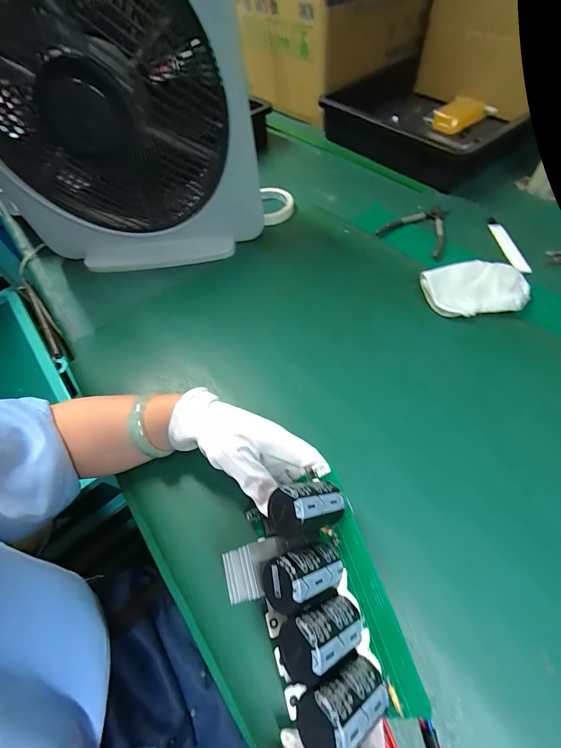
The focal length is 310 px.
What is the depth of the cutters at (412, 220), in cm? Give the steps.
Edges: (375, 233), (445, 233)
True span ≈ 12.0 cm
Apparent span = 445 − 375 = 70 px
Depth = focal length × true span ÷ apparent span = 310 × 12.0 ÷ 70 = 53.1 cm
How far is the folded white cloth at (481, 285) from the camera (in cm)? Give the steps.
Edges: (423, 295), (528, 282)
True span ≈ 14.9 cm
Apparent span = √((528 − 423)² + (295 − 282)²) = 106 px
Depth = focal length × true span ÷ apparent span = 310 × 14.9 ÷ 106 = 43.6 cm
